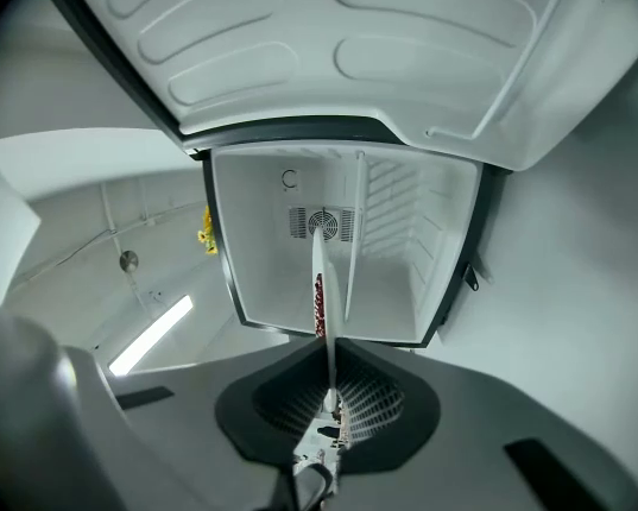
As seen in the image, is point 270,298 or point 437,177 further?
point 270,298

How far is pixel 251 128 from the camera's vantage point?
17.2 cm

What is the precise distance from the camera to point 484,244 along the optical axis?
234 millimetres

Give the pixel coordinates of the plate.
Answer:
[317, 297]

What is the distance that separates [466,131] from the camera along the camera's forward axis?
9.6 centimetres

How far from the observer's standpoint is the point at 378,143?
201 mm

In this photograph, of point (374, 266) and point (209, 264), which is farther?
point (209, 264)

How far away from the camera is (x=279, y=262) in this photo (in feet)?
1.836

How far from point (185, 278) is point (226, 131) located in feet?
9.443

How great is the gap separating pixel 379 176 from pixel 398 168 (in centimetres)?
5.1

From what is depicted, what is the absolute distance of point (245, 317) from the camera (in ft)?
1.375

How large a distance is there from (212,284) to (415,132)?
3495 mm

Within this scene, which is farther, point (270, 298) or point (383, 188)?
point (270, 298)

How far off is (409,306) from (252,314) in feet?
1.291

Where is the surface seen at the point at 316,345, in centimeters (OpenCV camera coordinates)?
(-0.2, 4.8, 9.1)

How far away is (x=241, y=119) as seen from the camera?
0.519 ft

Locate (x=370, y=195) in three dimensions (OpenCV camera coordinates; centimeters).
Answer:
(12.8, -15.4, 43.0)

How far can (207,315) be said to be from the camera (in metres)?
2.832
